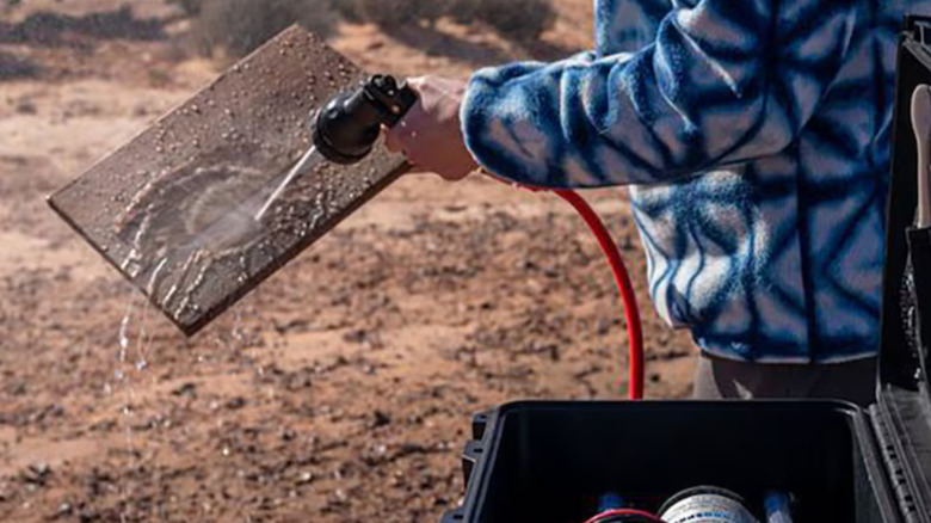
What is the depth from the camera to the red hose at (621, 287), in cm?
268.4
